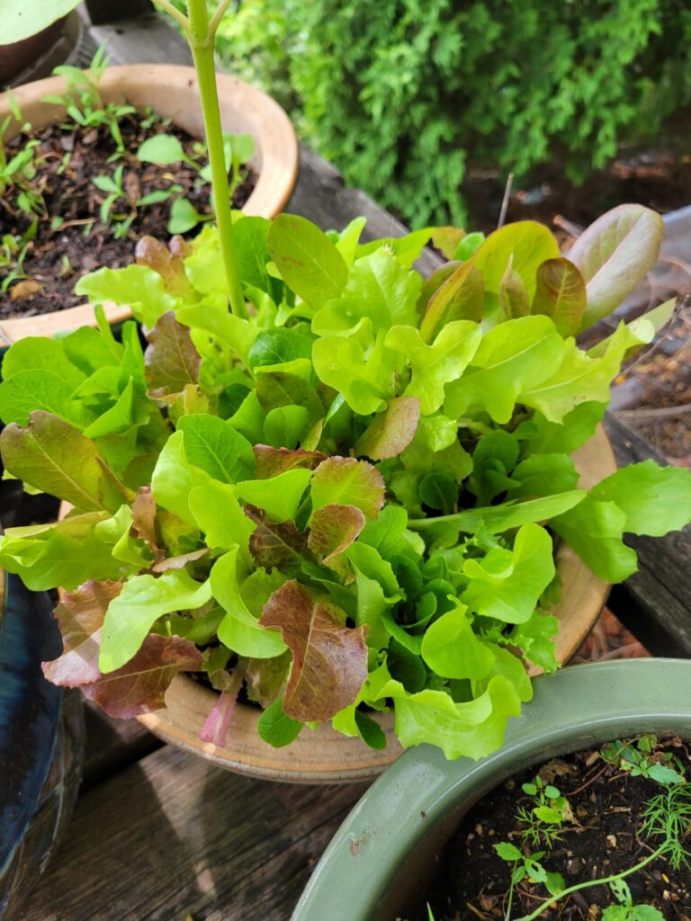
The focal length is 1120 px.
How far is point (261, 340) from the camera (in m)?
0.735
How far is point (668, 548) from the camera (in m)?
0.846
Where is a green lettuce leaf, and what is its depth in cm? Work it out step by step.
Position in the image: (146, 612)
Edges: (99, 655), (190, 576)
Apparent span = √((190 − 99)² + (655 − 576)²) = 121 px
Real span ≈ 7.0 cm
Depth = focal length × real span ÷ apparent span = 1120 × 7.0 ÷ 121 = 64.8 cm
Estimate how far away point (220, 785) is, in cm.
85.3
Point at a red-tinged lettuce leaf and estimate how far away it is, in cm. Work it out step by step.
Position in the image: (316, 653)
Edges: (294, 579), (336, 712)
Apparent span = √((336 − 294)² + (712 − 579)²) = 139 px
Real span ≈ 8.0 cm
Depth = focal length × real span ÷ apparent span = 1120 × 8.0 ÷ 139 = 64.5 cm
